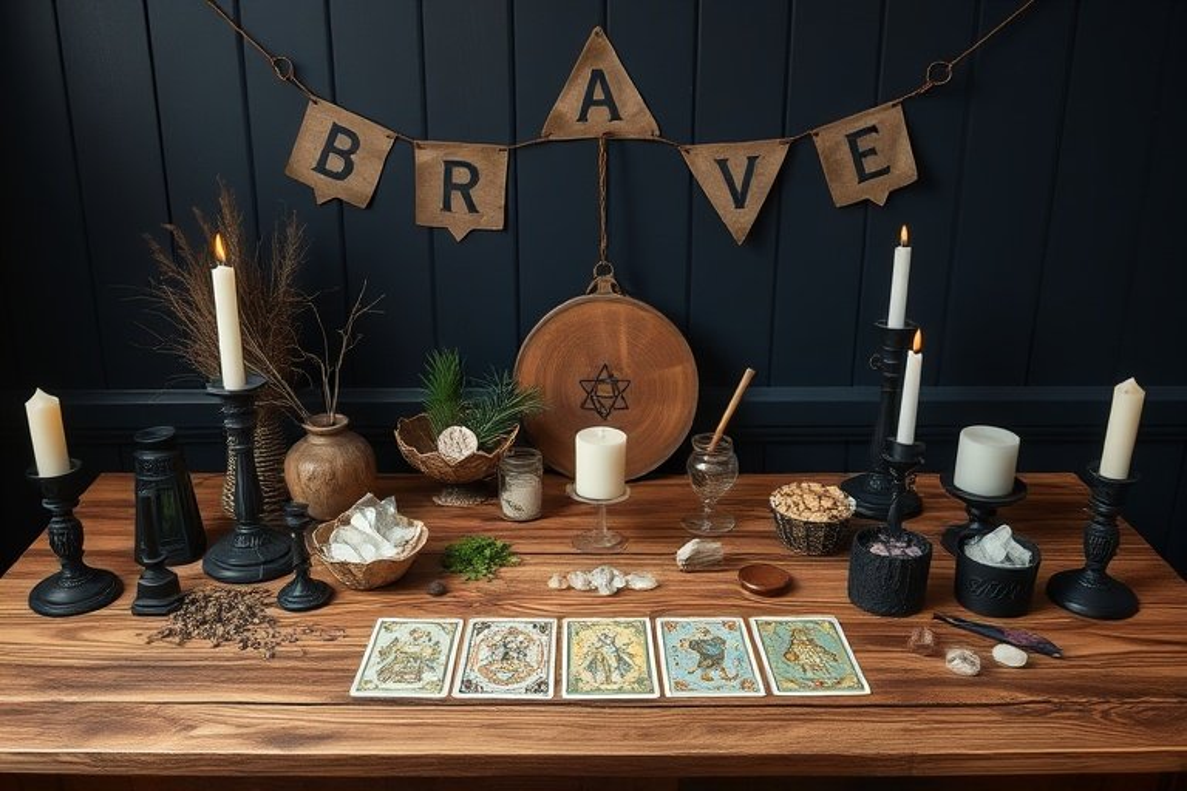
the depth at the black candlestick holder at [249, 527]?
1.097 meters.
the depth at the scattered dried herbs at [235, 621]?
1.027 meters.
the depth at the tarot card at [809, 657]?
0.988 meters.
the depth at the dried branch arrangement at [257, 309]?
1.171 meters.
